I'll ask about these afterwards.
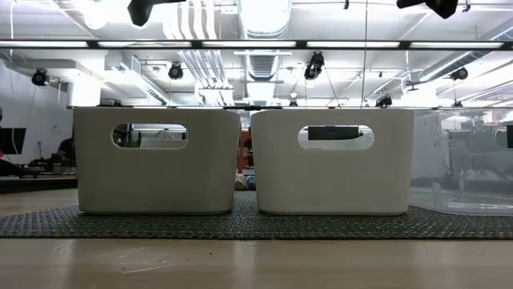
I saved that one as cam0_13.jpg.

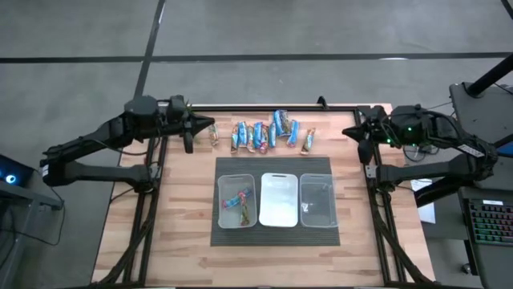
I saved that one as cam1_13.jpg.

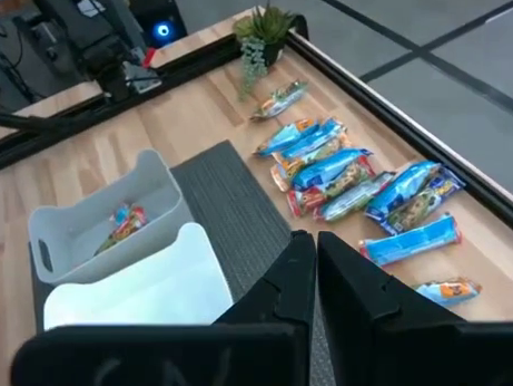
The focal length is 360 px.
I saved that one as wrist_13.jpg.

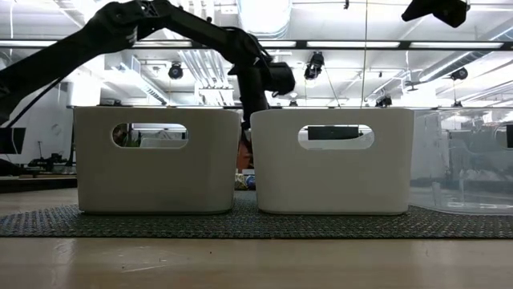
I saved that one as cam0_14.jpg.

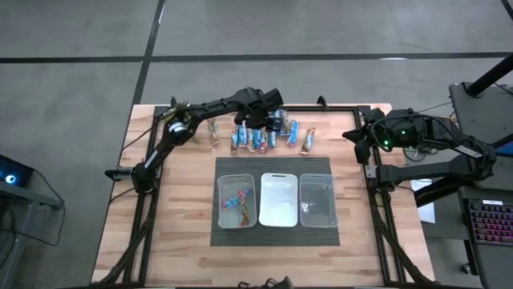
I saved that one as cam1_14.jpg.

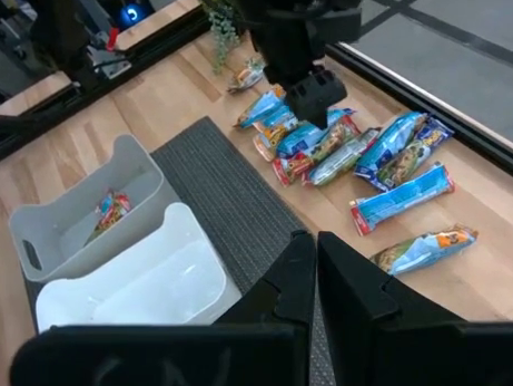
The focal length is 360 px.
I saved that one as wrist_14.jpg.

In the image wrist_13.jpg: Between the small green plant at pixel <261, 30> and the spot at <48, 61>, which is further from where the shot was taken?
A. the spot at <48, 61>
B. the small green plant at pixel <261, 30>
A. the spot at <48, 61>
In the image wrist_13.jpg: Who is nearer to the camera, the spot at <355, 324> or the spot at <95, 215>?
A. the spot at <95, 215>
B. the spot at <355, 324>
B. the spot at <355, 324>
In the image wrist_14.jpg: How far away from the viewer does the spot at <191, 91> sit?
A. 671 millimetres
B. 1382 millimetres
A. 671 millimetres
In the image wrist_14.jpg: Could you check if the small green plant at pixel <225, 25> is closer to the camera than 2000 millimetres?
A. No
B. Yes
B. Yes
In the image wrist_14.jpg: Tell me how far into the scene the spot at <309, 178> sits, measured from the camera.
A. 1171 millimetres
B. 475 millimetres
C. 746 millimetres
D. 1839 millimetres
B. 475 millimetres
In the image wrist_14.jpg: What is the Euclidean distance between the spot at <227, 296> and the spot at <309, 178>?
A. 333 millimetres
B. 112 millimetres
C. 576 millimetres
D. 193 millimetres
D. 193 millimetres
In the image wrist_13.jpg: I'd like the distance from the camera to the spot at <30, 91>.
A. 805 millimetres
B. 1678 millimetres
B. 1678 millimetres
